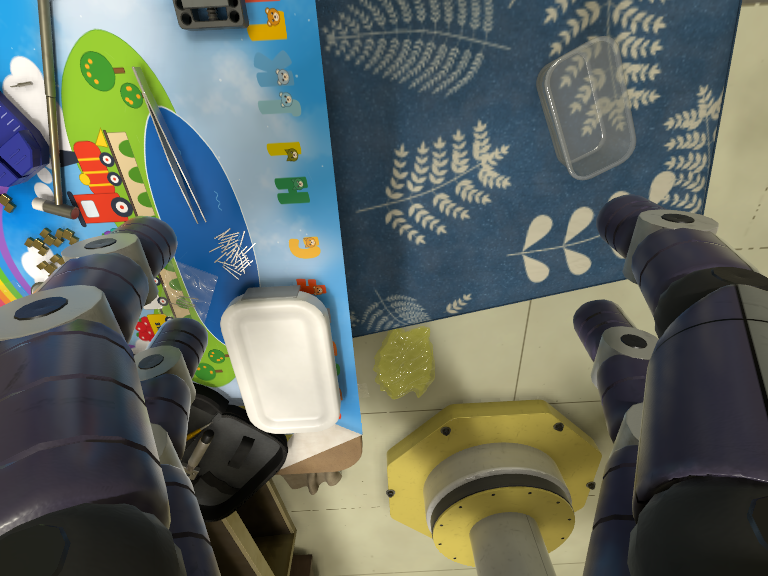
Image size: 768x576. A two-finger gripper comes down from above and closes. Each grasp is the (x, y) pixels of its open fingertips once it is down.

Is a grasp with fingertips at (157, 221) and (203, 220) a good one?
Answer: No

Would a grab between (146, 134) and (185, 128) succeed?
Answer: Yes

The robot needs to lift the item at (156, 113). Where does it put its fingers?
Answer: [[154, 153], [192, 146]]

